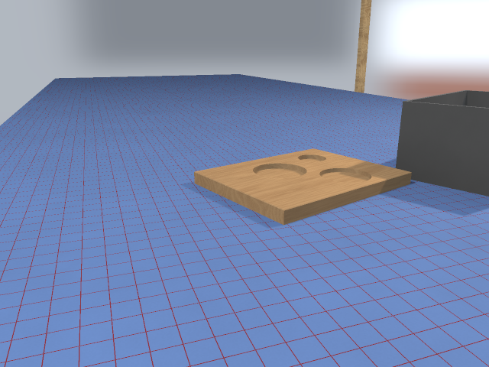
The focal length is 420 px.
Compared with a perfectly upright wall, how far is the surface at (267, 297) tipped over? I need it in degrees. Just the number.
90
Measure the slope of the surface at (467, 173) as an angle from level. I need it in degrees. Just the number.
90
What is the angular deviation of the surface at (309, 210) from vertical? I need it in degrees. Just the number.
0
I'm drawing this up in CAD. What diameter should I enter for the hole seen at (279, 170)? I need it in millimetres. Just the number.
44
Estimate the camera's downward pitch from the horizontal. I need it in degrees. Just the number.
18
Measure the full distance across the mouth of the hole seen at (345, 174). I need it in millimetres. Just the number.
39
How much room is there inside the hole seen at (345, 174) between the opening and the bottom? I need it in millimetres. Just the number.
3
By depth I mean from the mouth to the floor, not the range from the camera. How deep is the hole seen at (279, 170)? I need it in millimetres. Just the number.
5
